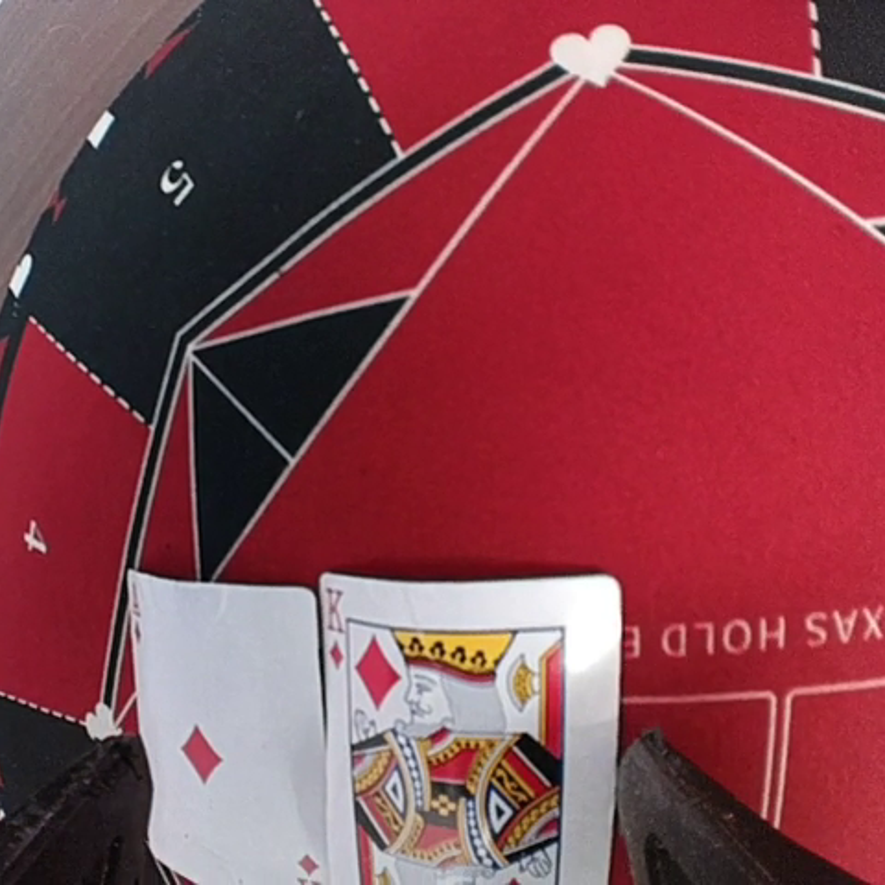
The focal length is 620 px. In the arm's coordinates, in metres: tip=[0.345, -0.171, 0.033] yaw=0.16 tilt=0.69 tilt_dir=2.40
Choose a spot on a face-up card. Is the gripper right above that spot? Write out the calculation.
Face-up card: pixel (474, 692)
Where the gripper would land: (425, 747)
Error right in the image ≈ 0.009 m
Error up in the image ≈ 0.013 m
Image right, in the arm's axes = (cos(yaw), sin(yaw)) = (cos(0.16), sin(0.16)) = (0.987, 0.159)
Image up, in the arm's axes = (-sin(yaw), cos(yaw)) = (-0.159, 0.987)
Move = error right × image right + error up × image up = 0.009 × (0.987, 0.159) + 0.013 × (-0.159, 0.987) = (0.007, 0.014) m
Target = tip + move = (0.345, -0.171) + (0.007, 0.014) = (0.352, -0.157) m
Length of the move = √(0.007² + 0.014²) = 0.016 m
Lined up (within 0.02 m)? 0.016 < 0.02, so yes
